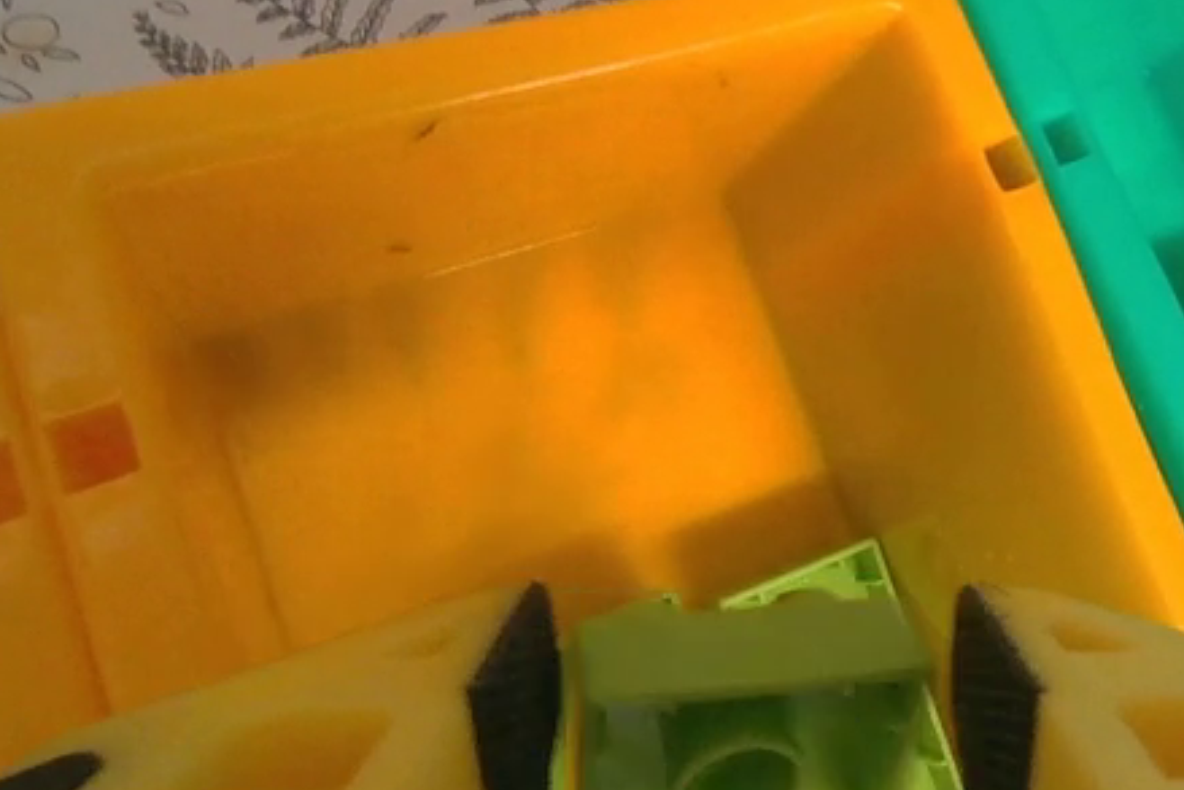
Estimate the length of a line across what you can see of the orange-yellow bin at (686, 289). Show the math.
Physical size ≈ 12.0 cm
Opposite edges: (29, 472), (1081, 290)
Size in pixels = √((1081 − 29)² + (472 − 290)²) = 1068 px
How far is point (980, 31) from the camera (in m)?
0.15
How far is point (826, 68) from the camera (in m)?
0.15
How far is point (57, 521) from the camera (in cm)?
9.3
